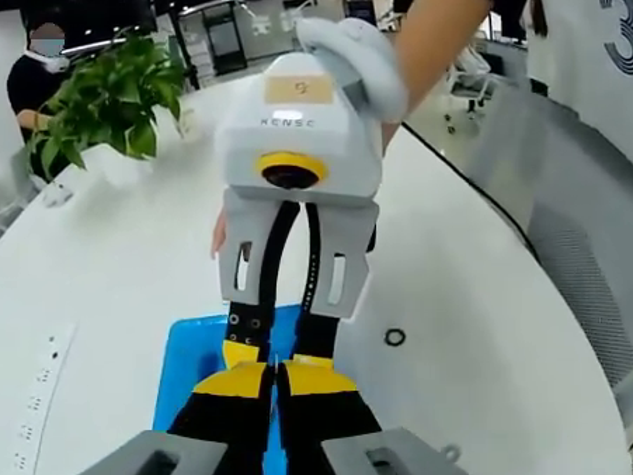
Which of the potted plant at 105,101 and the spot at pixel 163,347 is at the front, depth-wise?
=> That would be the spot at pixel 163,347.
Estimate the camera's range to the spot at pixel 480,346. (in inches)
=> Depth: 8.7 inches.
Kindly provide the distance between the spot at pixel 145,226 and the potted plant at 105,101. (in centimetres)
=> Around 25.4 centimetres, point to point.
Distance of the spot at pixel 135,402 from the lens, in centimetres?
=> 20.6 centimetres, roughly.
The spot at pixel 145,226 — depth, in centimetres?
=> It's roughly 42.8 centimetres from the lens.
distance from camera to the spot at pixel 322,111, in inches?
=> It's 4.1 inches away.
